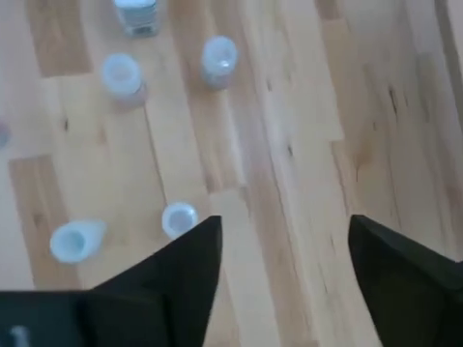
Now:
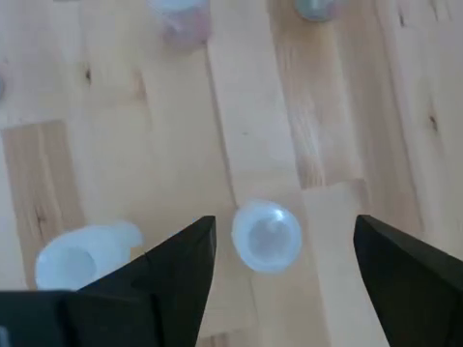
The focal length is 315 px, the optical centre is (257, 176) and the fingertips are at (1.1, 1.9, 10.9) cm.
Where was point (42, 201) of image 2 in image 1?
[37, 209]
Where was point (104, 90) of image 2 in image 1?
[77, 134]
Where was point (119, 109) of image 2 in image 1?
[87, 147]
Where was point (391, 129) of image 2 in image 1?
[264, 155]
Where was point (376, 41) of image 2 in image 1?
[253, 100]
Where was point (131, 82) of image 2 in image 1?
[95, 129]
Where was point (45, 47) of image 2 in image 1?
[36, 107]
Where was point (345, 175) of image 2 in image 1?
[235, 184]
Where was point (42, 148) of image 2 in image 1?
[36, 173]
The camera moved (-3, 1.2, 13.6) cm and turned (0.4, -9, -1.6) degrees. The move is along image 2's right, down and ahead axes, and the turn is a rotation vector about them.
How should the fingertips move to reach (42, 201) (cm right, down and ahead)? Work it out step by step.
In image 1: (37, 209)
Lens distortion: small
Corrected for the turn = (37, 209) rotated by (-0.4, 9, 1.6) degrees = (103, 203)
Disparity in x = 103 − 42 = 61 px
Pixels from centre = 103 − 257 = -154 px
Depth = (focal length × move right − pixels from centre × move ahead) ÷ disparity = (315 × (-3) − (-154) × 13.6) ÷ 61 = (-945 − (-2094.4)) ÷ 61 = 1149.4 ÷ 61 = 18.8 cm
Right of the camera ≈ -13.1 cm
Down from the camera ≈ 1.5 cm
Offset = (right, down, depth) − fingertips = (-13.1, 1.5, 18.8) − (1.1, 1.9, 10.9) = (-14.2, -0.4, 7.9) cm
Would closing now pinch that exact spot? no
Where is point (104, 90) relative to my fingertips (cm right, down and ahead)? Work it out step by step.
In image 1: (77, 134)
Lens distortion: small
Corrected for the turn = (77, 134) rotated by (-0.4, 9, 1.6) degrees = (139, 135)
Disparity in y = 135 − 90 = 45 px
Pixels from centre = 135 − 176 = -41 px
Depth = (focal length × move down − pixels from centre × move ahead) ÷ disparity = (315 × 1.2 − (-41) × 13.6) ÷ 45 = (378 − (-557.6)) ÷ 45 = 935.6 ÷ 45 = 20.8 cm
Right of the camera ≈ -10.2 cm
Down from the camera ≈ -5.8 cm
Offset = (right, down, depth) − fingertips = (-10.2, -5.8, 20.8) − (1.1, 1.9, 10.9) = (-11.3, -7.7, 9.9) cm
Would closing now pinch that exact spot? no
